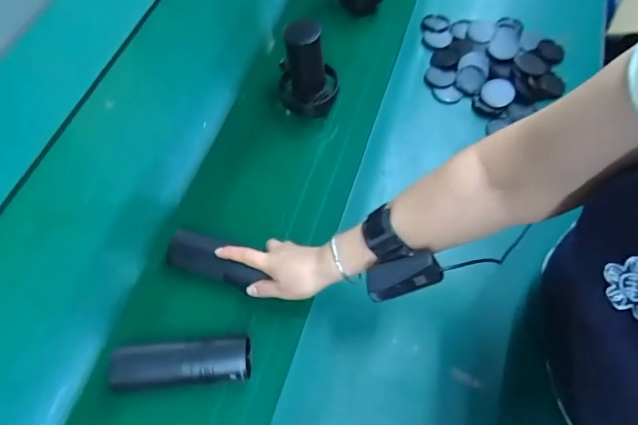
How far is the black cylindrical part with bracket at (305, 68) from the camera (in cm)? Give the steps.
Edges: (309, 19), (308, 117)
Physical size ≈ 15.2 cm
Size in pixels = √((309 − 308)² + (117 − 19)²) = 98 px
Focal length ≈ 430 px
Depth = focal length × physical size / size in pixels = 430 × 15.2 / 98 = 66.7 cm
